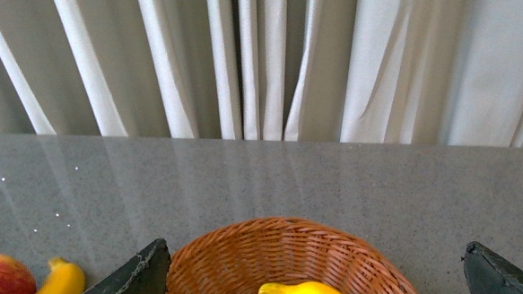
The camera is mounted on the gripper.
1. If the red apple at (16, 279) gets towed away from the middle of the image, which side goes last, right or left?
right
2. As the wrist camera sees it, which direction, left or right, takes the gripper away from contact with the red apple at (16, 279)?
right
